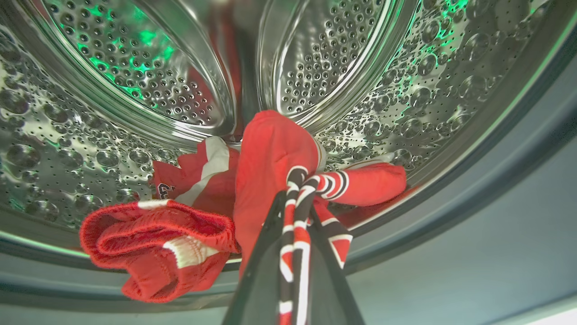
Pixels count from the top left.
**What's the depth to the spot at pixel (x=411, y=16) in millimetres?**
226 millimeters

**Estimate the distance between the camera and the spot at pixel (x=390, y=47). Use millimetres.**
251 millimeters

**What is the direct line distance between the spot at pixel (x=411, y=16) and the spot at pixel (x=390, y=47) in millimetres?**
35 millimeters

